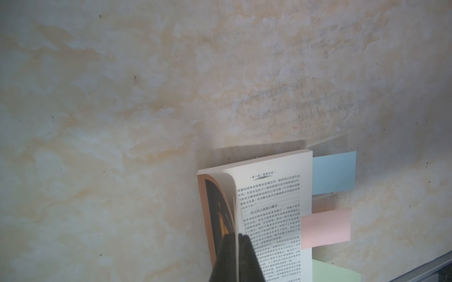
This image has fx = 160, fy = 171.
Q: If a gradient fades the image to black at its bottom edge, which of the pale blue sticky note at (333, 167) or the pink sticky note at (325, 227) would be dimmed more?
A: the pink sticky note
Q: Would the pale blue sticky note at (333, 167) be cut away before the middle if you cropped the photo bit by bit from its right side?
A: yes
Q: If the image were cropped to keep only x >= width / 2, would the pale blue sticky note at (333, 167) be cut out?
A: no
